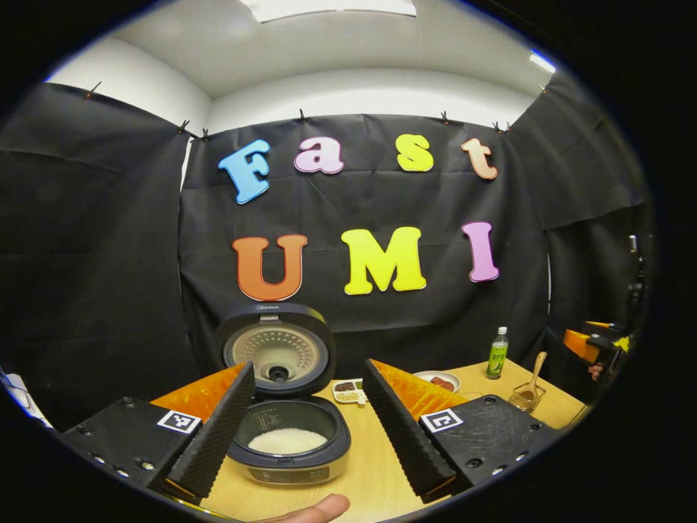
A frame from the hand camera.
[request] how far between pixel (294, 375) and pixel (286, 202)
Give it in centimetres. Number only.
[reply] 83.7
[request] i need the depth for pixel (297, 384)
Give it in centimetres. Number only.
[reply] 37.5
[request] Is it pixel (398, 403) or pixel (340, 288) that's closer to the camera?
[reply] pixel (398, 403)
